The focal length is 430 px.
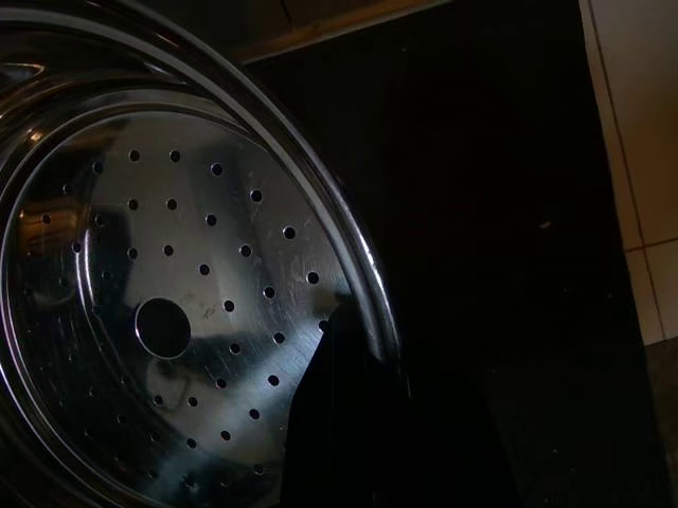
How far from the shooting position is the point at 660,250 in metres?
0.529

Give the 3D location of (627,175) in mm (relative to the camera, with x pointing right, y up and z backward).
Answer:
(365, 91, -528)

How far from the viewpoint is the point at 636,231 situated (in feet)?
1.735

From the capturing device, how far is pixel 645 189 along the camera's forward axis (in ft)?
1.736

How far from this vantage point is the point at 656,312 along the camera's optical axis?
0.525 metres

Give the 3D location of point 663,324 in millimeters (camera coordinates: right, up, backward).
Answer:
(409, -98, -524)

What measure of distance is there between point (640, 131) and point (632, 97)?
0.142ft

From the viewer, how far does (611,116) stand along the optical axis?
523mm

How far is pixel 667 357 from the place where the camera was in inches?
20.43

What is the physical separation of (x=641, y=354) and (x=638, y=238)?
0.145 meters

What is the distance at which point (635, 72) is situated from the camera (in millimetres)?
521

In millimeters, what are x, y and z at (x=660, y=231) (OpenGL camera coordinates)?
(409, 20, -530)

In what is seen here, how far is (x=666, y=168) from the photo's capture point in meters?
0.529

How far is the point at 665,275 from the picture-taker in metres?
0.528
